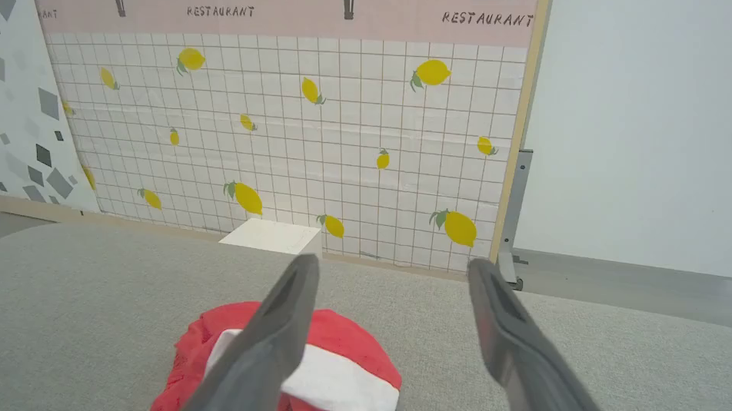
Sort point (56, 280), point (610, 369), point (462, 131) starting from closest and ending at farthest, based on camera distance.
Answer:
point (610, 369) → point (56, 280) → point (462, 131)

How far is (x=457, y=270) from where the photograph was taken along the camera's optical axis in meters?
0.990

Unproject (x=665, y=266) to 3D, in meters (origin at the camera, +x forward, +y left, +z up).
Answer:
(1.016, -0.845, -0.172)

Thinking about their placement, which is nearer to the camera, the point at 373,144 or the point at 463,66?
the point at 463,66

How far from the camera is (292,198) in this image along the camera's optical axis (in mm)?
1052

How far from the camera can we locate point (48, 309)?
1.267 ft

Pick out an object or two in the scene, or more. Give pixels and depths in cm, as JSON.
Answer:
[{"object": "shorts", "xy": [341, 374], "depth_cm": 23.5}]

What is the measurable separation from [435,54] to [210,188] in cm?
72.3

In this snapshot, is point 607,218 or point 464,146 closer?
point 464,146

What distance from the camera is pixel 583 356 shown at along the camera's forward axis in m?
0.338

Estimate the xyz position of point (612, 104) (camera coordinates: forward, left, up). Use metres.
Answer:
(0.910, -0.600, 0.245)

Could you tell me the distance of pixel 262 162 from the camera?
103.5 centimetres

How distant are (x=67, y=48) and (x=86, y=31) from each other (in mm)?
96

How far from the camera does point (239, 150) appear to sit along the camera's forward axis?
1.042 m

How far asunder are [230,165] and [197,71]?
0.807 ft

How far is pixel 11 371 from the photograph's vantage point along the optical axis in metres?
0.309

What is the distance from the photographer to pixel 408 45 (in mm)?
824

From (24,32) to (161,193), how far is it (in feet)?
1.867
